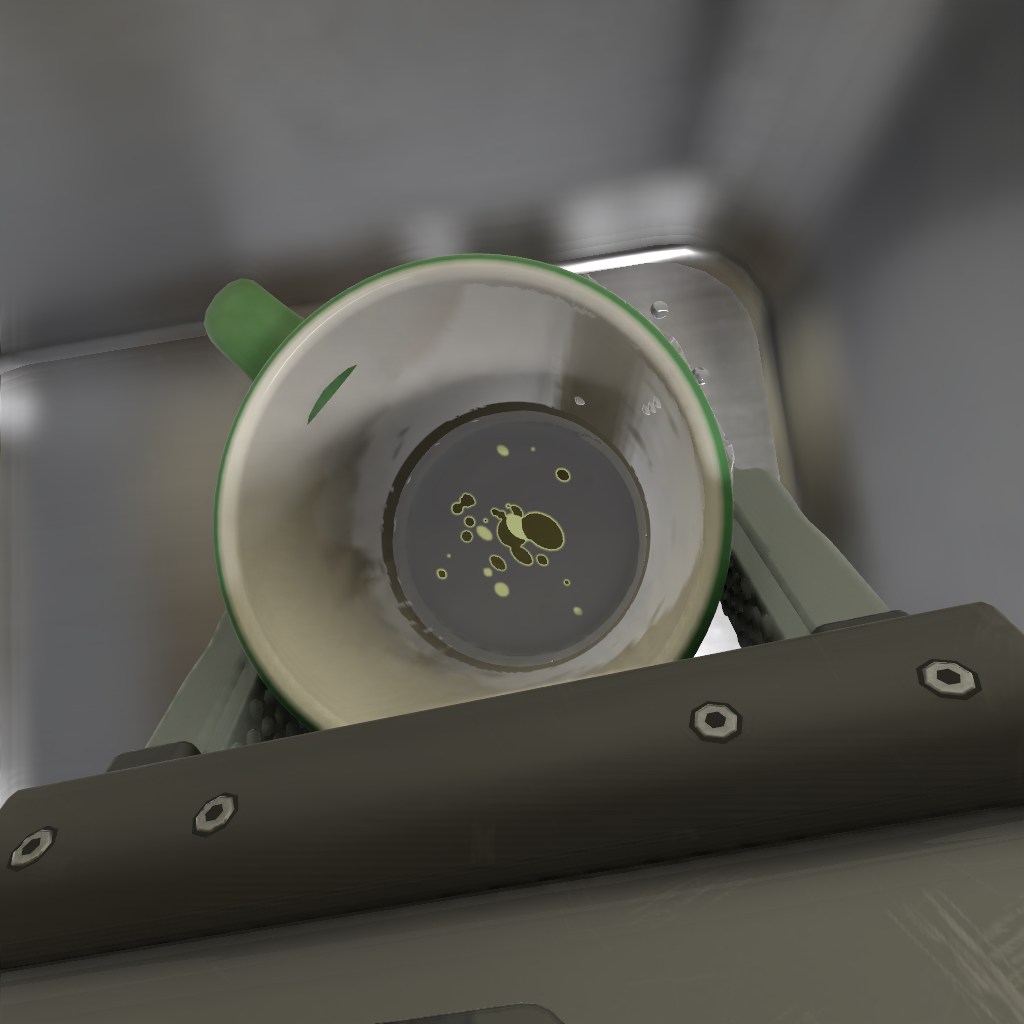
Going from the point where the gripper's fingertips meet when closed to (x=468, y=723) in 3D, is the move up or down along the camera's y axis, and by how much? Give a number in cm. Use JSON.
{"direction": "down", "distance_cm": 2.6}

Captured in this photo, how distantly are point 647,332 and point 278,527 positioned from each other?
2.78 inches

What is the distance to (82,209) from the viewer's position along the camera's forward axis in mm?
234

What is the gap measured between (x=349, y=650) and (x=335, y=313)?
61mm

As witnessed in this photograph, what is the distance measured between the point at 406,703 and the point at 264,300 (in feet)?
0.25

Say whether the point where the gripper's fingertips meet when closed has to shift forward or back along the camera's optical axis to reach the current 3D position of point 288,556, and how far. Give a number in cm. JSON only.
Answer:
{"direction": "back", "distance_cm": 4.1}

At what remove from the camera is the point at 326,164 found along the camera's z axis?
224 mm

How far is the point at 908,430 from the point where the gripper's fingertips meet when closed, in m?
0.13

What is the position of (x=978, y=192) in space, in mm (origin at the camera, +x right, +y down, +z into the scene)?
(116, -79, 152)

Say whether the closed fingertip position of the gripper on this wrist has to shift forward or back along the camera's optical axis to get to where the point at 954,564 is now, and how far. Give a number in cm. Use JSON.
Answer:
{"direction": "forward", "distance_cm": 2.4}

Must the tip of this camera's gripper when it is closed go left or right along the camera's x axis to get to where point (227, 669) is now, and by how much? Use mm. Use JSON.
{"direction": "left", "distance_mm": 45}

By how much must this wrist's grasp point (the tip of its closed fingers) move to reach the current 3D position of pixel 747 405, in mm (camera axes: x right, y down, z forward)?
(111, -46, 132)

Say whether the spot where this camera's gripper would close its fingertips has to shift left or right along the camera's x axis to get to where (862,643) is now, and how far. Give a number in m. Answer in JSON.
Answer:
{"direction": "right", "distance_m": 0.037}

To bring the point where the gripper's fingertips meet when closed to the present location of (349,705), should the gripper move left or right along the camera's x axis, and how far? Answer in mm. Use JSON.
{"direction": "left", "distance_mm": 24}

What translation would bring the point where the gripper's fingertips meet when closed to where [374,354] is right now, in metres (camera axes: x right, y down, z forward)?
(-0.023, -0.025, -0.040)

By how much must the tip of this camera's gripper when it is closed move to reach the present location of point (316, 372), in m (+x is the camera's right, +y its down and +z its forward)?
(-0.031, -0.020, -0.048)

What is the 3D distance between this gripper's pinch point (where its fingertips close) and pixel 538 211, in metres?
0.17

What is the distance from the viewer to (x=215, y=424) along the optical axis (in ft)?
1.04

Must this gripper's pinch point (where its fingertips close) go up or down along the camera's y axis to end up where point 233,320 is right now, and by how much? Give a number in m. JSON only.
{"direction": "up", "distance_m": 0.031}

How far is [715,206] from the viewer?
26.3 centimetres
